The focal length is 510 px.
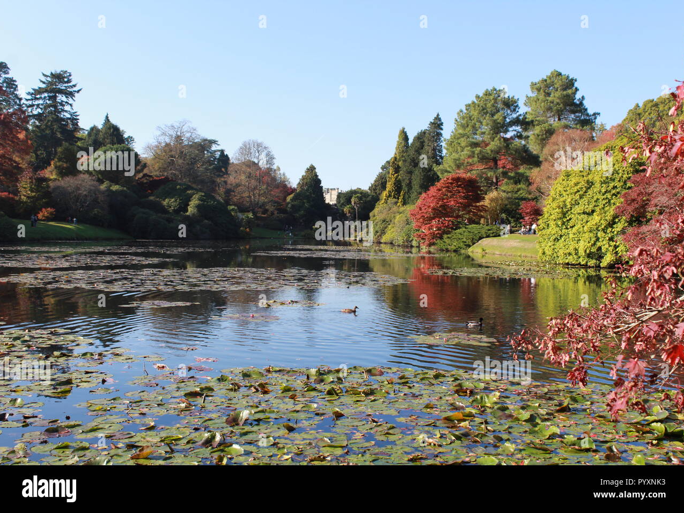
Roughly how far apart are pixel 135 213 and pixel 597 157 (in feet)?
146

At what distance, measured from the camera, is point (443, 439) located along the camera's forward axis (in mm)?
5172

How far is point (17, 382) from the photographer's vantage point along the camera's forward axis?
699cm

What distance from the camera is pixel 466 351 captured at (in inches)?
385

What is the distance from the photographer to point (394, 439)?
520 cm

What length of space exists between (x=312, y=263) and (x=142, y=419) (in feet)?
83.4

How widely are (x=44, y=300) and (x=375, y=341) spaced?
10015 millimetres

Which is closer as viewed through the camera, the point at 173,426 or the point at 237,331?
the point at 173,426

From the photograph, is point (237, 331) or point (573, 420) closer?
point (573, 420)

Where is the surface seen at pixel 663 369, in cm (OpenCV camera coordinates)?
(518, 183, 823)

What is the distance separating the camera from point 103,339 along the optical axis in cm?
1020

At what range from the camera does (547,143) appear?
55.8 meters

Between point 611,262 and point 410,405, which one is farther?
point 611,262

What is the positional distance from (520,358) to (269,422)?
5636 mm

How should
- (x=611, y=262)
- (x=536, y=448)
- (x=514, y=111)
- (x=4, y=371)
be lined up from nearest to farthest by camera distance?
(x=536, y=448), (x=4, y=371), (x=611, y=262), (x=514, y=111)

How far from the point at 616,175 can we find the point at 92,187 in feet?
148

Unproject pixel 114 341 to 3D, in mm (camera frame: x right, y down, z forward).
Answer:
(-4441, 1657, 10001)

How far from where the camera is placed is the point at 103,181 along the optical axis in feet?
190

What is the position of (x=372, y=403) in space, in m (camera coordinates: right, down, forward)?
(0.38, 1.84, 6.41)

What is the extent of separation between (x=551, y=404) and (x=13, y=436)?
6059 mm

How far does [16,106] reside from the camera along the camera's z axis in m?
65.7

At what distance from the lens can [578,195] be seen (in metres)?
31.1

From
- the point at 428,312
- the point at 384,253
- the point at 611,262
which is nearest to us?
the point at 428,312
